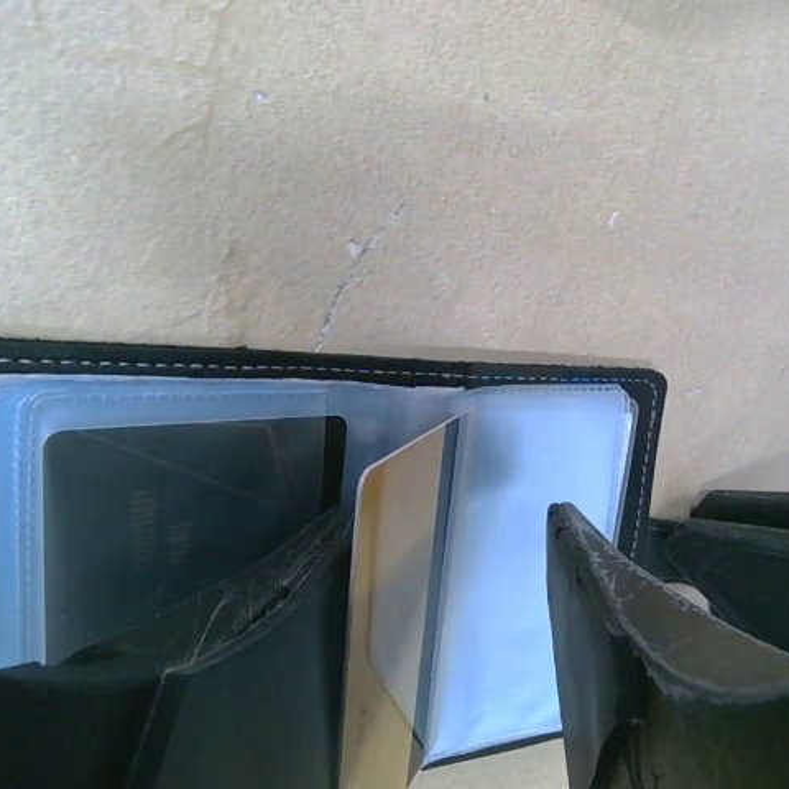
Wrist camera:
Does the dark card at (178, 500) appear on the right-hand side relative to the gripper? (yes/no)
no
